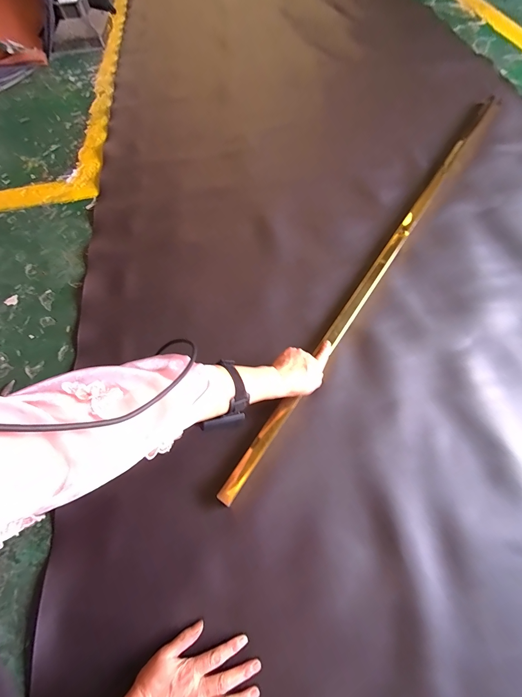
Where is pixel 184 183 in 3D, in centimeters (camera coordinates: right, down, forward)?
(-22.5, -48.7, 88.1)

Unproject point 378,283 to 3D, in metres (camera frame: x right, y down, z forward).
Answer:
(0.266, -0.147, 0.676)

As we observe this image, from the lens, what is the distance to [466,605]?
0.426m

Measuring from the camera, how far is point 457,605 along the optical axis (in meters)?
0.427

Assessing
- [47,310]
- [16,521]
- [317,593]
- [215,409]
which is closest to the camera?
[16,521]

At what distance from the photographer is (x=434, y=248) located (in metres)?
0.727

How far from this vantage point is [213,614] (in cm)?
44.2

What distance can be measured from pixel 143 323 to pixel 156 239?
0.842ft

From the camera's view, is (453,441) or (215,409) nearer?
(215,409)

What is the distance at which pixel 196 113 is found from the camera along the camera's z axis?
99.9 centimetres

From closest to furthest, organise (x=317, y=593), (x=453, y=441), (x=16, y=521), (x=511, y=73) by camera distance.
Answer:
1. (x=16, y=521)
2. (x=317, y=593)
3. (x=453, y=441)
4. (x=511, y=73)

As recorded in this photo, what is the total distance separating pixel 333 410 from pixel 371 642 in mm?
332

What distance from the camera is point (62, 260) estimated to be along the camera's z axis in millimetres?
781

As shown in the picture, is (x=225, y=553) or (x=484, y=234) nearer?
(x=225, y=553)

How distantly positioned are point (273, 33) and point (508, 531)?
1.960 metres

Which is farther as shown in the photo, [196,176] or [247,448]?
[196,176]

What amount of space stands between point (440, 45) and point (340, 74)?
1.506 feet

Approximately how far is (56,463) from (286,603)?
420 millimetres

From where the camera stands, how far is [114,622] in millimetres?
440

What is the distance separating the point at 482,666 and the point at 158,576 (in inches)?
18.17

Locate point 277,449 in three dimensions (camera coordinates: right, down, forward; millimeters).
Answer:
(30, 185, 547)

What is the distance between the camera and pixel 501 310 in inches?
25.26

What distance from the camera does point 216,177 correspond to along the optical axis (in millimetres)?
894
